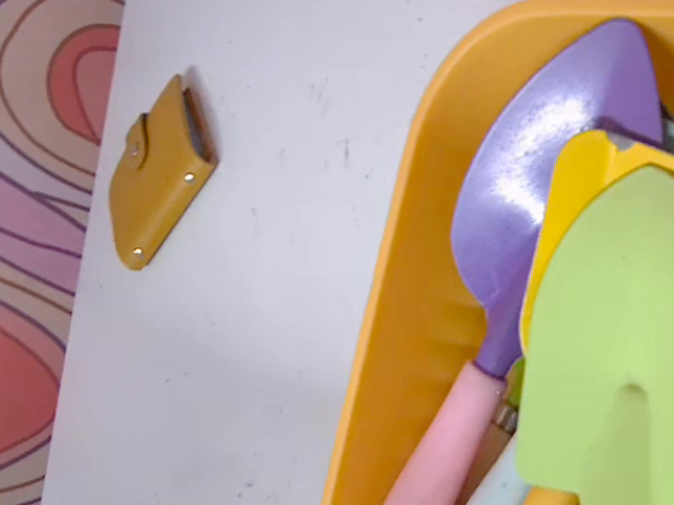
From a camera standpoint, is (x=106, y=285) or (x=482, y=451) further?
(x=106, y=285)

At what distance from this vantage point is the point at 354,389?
272 mm

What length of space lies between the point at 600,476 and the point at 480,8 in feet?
0.745

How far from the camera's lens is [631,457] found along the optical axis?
18.8cm

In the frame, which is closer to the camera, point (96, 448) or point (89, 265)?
point (96, 448)

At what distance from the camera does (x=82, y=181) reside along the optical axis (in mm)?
717

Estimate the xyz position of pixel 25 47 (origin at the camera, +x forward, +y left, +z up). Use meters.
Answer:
(0.689, 0.230, 0.148)

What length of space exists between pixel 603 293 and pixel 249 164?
31.5cm

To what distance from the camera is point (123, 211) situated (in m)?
0.567

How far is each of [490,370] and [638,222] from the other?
0.255 feet

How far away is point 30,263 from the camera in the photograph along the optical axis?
70.1 cm

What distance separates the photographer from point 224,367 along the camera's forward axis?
470 mm

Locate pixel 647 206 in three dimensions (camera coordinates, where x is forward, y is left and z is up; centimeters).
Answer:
(19.1, -8.9, 1.4)

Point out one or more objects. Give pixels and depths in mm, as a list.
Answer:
- light-green shovel (633, 354): 192 mm
- purple-bladed shovel (557, 138): 223 mm

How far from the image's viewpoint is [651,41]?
202 mm

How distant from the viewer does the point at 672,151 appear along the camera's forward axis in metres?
0.195

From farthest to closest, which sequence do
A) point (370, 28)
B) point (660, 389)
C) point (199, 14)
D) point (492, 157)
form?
1. point (199, 14)
2. point (370, 28)
3. point (492, 157)
4. point (660, 389)

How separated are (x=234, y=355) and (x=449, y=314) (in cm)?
21.1
